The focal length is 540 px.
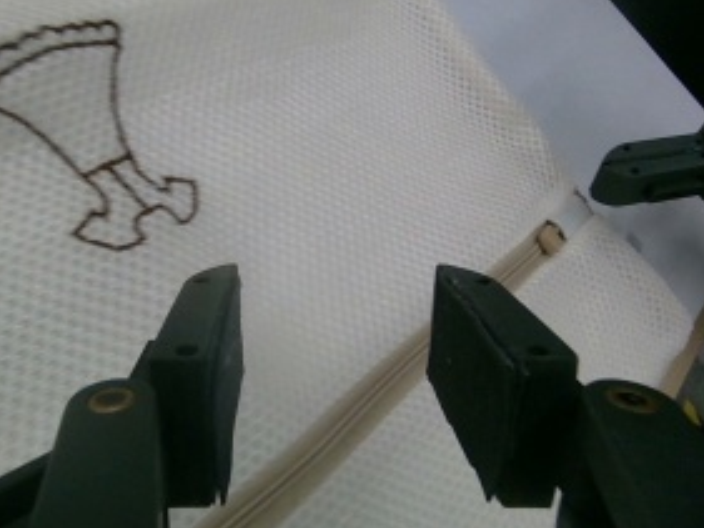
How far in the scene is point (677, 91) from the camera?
1.298 feet

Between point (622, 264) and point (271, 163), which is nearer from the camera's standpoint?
point (271, 163)

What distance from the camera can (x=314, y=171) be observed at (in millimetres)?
223

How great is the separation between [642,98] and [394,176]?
0.22 meters

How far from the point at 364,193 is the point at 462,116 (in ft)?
0.24

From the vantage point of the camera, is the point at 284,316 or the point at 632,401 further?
the point at 284,316

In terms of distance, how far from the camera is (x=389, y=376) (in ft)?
0.66

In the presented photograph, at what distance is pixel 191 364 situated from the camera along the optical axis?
69mm

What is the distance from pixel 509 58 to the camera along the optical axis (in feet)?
1.03

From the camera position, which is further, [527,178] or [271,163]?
[527,178]

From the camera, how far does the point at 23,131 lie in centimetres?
16.1

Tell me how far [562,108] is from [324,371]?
222 millimetres

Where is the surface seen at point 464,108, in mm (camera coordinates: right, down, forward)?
(53, -74, 270)

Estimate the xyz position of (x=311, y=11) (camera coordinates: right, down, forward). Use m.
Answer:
(-0.018, -0.113, 0.244)

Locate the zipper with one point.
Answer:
(504,269)

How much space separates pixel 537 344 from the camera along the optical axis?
76 mm

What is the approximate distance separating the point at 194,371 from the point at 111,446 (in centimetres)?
1.5

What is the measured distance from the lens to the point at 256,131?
21.3cm
